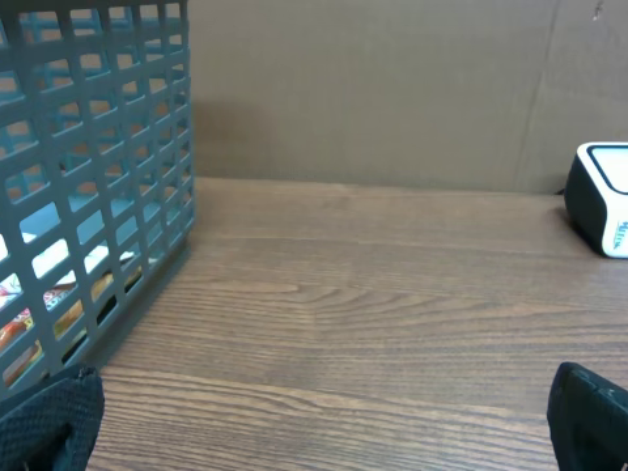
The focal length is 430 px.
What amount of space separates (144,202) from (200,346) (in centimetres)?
12.1

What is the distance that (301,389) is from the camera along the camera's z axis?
0.302m

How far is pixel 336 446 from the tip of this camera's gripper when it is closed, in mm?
194

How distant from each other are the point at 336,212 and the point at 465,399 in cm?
29.8

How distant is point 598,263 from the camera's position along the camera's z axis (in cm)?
43.5

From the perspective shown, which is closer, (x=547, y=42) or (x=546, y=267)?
(x=546, y=267)

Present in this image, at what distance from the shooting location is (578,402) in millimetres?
77

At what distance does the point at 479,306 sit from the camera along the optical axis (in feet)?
1.240

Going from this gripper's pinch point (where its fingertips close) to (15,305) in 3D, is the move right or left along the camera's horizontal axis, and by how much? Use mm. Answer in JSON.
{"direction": "left", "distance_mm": 149}

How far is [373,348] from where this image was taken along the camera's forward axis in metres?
0.336

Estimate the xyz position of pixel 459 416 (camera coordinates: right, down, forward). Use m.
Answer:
(0.097, 0.120, 0.280)

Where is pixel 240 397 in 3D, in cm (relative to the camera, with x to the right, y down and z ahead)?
(-5.2, 11.3, 29.7)

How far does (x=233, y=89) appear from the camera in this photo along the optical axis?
59.3 centimetres

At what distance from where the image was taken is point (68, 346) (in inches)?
10.04

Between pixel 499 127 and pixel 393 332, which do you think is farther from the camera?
pixel 499 127

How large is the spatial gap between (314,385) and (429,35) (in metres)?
0.437

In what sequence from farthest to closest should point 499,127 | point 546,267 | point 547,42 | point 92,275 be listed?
1. point 499,127
2. point 547,42
3. point 546,267
4. point 92,275

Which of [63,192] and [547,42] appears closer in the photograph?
[63,192]

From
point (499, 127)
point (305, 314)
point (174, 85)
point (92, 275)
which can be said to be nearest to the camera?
point (92, 275)

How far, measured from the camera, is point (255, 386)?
0.304m

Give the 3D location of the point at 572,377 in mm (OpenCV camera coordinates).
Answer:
(49, 27, 79)

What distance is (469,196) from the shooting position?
0.580m

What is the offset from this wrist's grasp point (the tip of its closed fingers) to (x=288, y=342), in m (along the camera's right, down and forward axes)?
(-0.020, 0.052, 0.248)

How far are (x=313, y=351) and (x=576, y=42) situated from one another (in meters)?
0.474

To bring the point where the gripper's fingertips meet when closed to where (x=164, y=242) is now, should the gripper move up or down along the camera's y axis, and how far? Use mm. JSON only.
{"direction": "up", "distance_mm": 28}

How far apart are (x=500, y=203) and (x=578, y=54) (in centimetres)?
19.7

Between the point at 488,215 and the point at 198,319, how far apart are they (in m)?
0.373
